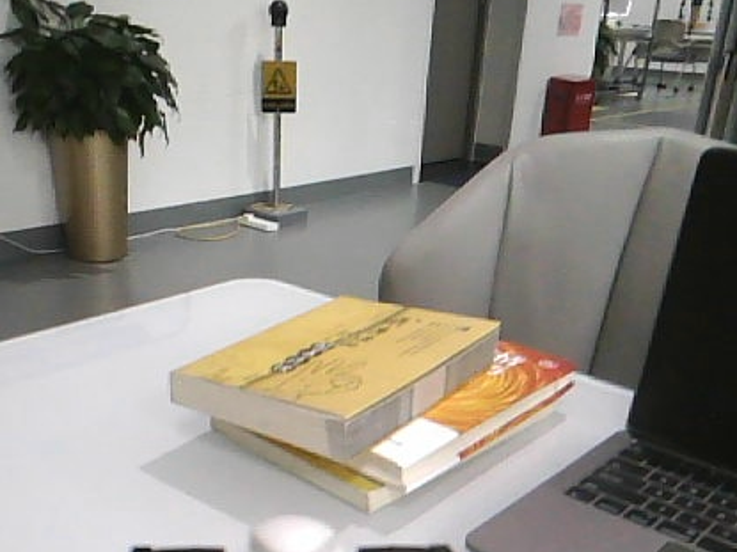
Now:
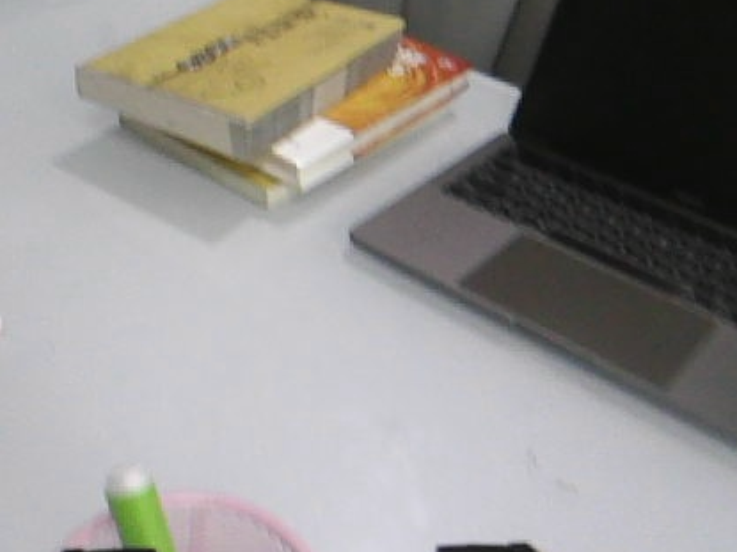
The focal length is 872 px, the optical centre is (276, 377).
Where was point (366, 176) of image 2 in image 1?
[477, 478]
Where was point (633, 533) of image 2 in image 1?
out of view
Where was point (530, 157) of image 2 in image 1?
[659, 458]
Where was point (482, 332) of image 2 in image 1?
out of view
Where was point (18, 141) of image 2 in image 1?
[107, 447]
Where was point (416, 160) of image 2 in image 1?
[530, 461]
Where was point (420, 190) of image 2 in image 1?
[539, 493]
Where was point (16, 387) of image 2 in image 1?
out of view
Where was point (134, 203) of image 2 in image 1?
[223, 509]
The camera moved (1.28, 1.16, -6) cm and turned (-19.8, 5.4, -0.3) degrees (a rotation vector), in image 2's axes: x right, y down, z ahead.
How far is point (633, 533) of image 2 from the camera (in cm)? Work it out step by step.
Same point in image 1: out of view, so can't triangulate
Depth ≈ 43.0 cm
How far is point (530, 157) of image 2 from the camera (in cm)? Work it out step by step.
Same point in image 1: (659, 458)
Lens distortion: small
Without the rotation = (659, 458) rotated by (19.8, -5.4, 0.3) degrees = (573, 156)
Shift in x = 573 - 530 = 43 px
Pixels from centre = 573 - 276 = 297 px
Depth = (focal length × move right - pixels from centre × move ahead) / shift = (872 × 1.28 - 297 × (-6)) / 43 = (1116.16 - (-1782)) / 43 = 2898.16 / 43 = 67.4 cm
